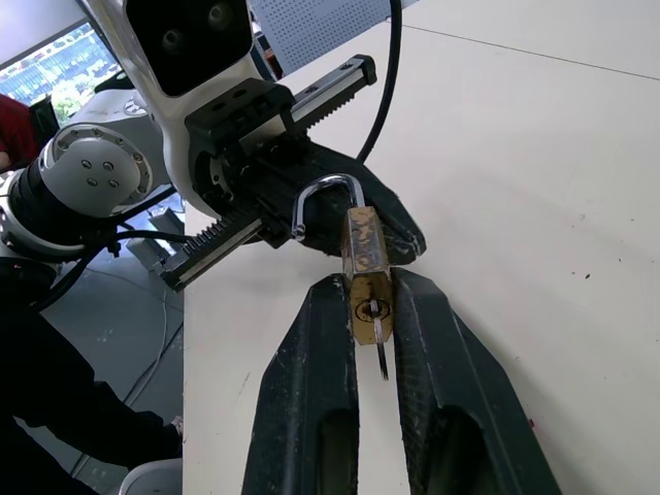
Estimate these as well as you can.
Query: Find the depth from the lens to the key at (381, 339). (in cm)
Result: Approximately 9.2 cm.
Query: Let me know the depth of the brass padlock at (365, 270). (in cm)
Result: Approximately 8.9 cm.
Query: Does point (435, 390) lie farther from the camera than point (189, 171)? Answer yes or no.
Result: No.
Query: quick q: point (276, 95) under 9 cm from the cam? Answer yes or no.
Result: No.
